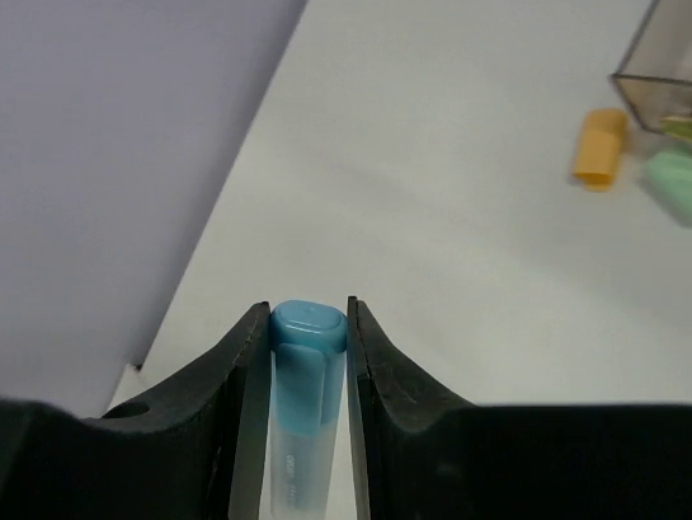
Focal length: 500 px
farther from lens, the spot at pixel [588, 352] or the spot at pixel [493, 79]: the spot at pixel [493, 79]
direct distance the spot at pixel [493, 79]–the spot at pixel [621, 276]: 16.9 centimetres
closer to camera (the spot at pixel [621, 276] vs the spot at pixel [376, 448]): the spot at pixel [376, 448]
